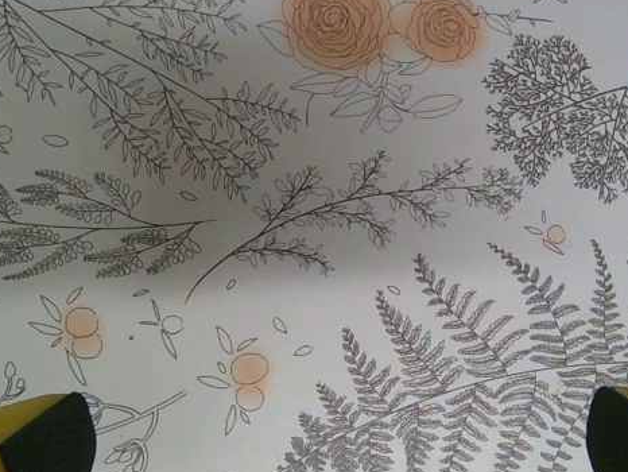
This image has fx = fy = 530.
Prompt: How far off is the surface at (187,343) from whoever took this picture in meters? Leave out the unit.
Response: 0.182

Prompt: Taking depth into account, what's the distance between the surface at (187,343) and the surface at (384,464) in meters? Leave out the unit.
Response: 0.083

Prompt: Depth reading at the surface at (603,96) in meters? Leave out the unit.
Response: 0.204

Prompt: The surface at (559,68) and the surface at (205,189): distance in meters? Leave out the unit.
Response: 0.145

